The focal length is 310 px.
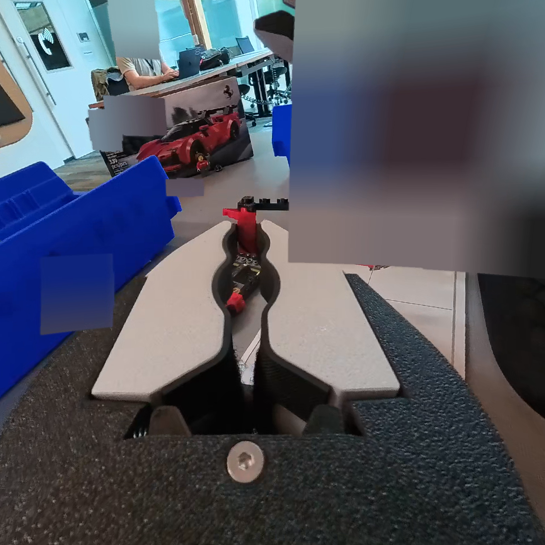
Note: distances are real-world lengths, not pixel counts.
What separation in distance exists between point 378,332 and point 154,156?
29.7 centimetres

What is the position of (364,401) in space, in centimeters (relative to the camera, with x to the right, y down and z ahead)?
(1.8, 2.5, 6.7)

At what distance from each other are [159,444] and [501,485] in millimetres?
56

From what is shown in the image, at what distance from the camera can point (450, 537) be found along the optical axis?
0.048 metres

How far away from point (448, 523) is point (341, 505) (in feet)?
0.047

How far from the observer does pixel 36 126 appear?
377.2cm

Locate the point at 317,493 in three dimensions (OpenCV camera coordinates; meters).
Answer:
(0.006, 0.032, 0.050)

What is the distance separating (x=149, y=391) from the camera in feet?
0.212

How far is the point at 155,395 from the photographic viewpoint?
2.52 inches

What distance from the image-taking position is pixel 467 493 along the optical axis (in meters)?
0.055

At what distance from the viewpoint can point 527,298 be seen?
7.95 inches

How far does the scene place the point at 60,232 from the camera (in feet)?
0.760

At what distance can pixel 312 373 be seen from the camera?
0.231 feet

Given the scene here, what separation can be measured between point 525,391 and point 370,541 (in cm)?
17.0

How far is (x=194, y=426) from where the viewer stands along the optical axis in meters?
0.181

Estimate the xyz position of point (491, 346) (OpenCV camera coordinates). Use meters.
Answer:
(0.127, 0.041, 0.201)

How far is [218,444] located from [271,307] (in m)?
0.037
